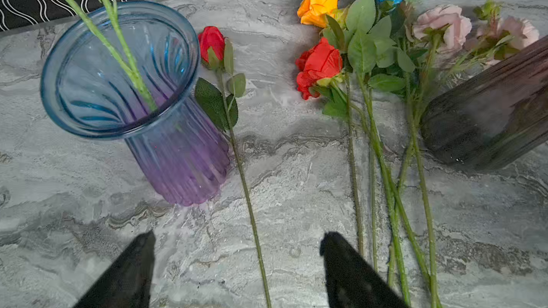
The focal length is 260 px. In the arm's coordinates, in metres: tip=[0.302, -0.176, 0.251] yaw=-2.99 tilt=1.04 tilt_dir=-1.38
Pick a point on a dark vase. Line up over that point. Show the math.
Dark vase: at (501, 113)
Where the gripper would land: (248, 283)
Error right in the picture: about 0.261 m
Error up in the picture: about 0.131 m
Picture right, in the arm's axes = (cos(yaw), sin(yaw)) = (cos(-2.99), sin(-2.99)) = (-0.989, -0.151)
Picture up, in the arm's axes = (-sin(yaw), cos(yaw)) = (0.151, -0.989)
Move = error right * picture right + error up * picture up = 0.261 * (-0.989, -0.151) + 0.131 * (0.151, -0.989) = (-0.238, -0.169) m
New position = tip + move = (0.302, -0.176) + (-0.238, -0.169) = (0.064, -0.345) m
Distance to move = sqrt((-0.238)^2 + (-0.169)^2) = 0.292 m
Lined up before the move (within 0.02 m)? 0.292 >= 0.02, so no
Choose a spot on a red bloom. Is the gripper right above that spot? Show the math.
Red bloom: at (320, 62)
Where the gripper would land: (248, 283)
Error right in the picture: about 0.108 m
Error up in the picture: about 0.246 m
Picture right, in the arm's axes = (cos(yaw), sin(yaw)) = (cos(-2.99), sin(-2.99)) = (-0.989, -0.151)
Picture up, in the arm's axes = (-sin(yaw), cos(yaw)) = (0.151, -0.989)
Move = error right * picture right + error up * picture up = 0.108 * (-0.989, -0.151) + 0.246 * (0.151, -0.989) = (-0.070, -0.260) m
New position = tip + move = (0.302, -0.176) + (-0.070, -0.260) = (0.232, -0.436) m
Distance to move = sqrt((-0.070)^2 + (-0.260)^2) = 0.269 m
Lined up (within 0.02 m)? 0.269 >= 0.02, so no
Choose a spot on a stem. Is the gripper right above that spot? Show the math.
Stem: at (218, 71)
Where the gripper would land: (248, 283)
Error right in the picture: about -0.041 m
Error up in the picture: about 0.271 m
Picture right, in the arm's axes = (cos(yaw), sin(yaw)) = (cos(-2.99), sin(-2.99)) = (-0.989, -0.151)
Picture up, in the arm's axes = (-sin(yaw), cos(yaw)) = (0.151, -0.989)
Move = error right * picture right + error up * picture up = -0.041 * (-0.989, -0.151) + 0.271 * (0.151, -0.989) = (0.081, -0.262) m
New position = tip + move = (0.302, -0.176) + (0.081, -0.262) = (0.383, -0.438) m
Distance to move = sqrt(0.081^2 + (-0.262)^2) = 0.274 m
Lined up (within 0.02 m)? 0.274 >= 0.02, so no
